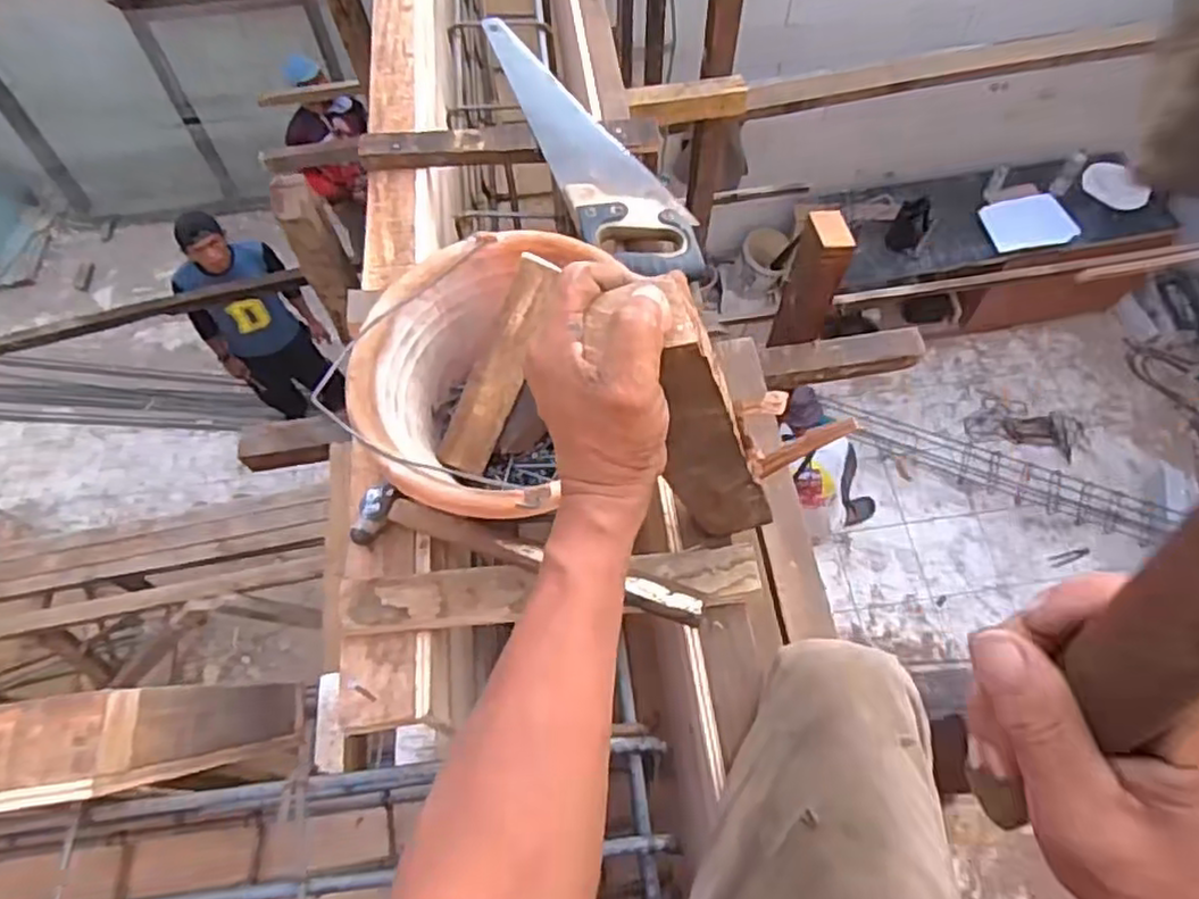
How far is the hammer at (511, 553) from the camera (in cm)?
61.5
